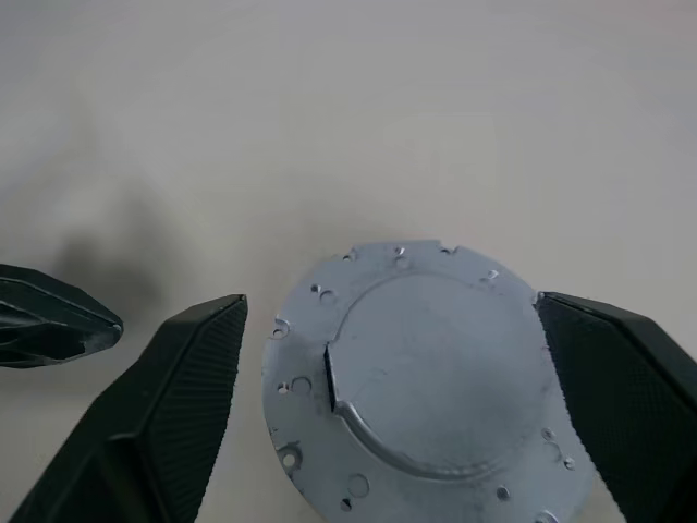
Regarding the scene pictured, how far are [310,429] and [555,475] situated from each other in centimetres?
5.9

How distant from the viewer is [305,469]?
101 mm

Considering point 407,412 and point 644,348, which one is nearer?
point 644,348

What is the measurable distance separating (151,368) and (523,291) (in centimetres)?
10.5

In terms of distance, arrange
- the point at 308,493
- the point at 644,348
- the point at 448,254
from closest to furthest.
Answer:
the point at 644,348, the point at 308,493, the point at 448,254

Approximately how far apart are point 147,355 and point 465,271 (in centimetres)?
9.6

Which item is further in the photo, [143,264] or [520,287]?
[143,264]

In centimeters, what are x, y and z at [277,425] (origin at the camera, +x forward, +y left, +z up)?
(10.6, 1.6, -4.0)

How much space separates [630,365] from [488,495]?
0.049 meters

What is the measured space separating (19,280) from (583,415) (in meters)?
0.162

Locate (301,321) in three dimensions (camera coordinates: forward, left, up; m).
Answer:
(0.123, 0.012, -0.017)

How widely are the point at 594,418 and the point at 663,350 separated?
0.061 ft

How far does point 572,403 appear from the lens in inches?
3.29

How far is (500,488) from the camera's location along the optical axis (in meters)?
0.099

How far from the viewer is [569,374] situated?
0.279 ft

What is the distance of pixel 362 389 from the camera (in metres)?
0.109

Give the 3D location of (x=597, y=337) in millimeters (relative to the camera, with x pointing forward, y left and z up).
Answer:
(78, -46, -14)

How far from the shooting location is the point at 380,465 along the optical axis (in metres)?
0.101

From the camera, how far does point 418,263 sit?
13.6 centimetres

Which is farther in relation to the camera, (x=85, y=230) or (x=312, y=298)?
(x=85, y=230)

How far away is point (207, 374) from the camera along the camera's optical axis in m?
0.074

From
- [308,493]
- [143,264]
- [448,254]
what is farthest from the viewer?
[143,264]

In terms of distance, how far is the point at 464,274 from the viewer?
0.437ft
